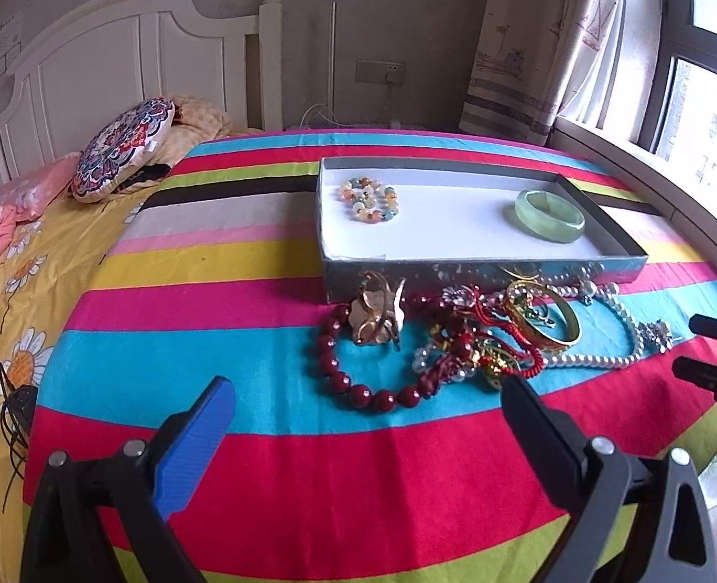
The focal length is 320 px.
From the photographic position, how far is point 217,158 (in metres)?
0.388

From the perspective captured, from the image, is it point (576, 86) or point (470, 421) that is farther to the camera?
point (576, 86)

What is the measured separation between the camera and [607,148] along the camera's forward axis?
491mm

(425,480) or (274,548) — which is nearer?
(274,548)

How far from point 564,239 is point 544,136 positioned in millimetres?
573

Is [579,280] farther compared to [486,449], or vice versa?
[579,280]

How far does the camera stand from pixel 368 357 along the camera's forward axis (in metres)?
0.168

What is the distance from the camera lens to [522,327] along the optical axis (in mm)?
165

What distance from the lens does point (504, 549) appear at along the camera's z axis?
0.092 m

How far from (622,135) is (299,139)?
3.179 feet

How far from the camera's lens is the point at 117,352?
157mm

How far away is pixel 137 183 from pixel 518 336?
2.972 ft

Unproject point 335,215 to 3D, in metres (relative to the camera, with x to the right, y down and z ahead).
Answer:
(-0.020, -0.063, 0.265)

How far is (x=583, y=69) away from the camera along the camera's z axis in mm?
502

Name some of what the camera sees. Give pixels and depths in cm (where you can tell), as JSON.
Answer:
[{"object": "small multicoloured bead bracelet", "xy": [369, 199]}, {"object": "green jade bangle", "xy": [550, 208]}, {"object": "striped cloth", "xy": [213, 311], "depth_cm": 18.7}, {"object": "dark red bead bracelet", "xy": [339, 376]}, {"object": "gold bangle", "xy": [549, 324]}, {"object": "pearl necklace", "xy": [614, 347]}]

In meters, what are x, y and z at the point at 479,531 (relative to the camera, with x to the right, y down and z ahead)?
(0.050, 0.101, 0.100)

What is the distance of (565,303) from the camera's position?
187mm

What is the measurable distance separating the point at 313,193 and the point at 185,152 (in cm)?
65.3
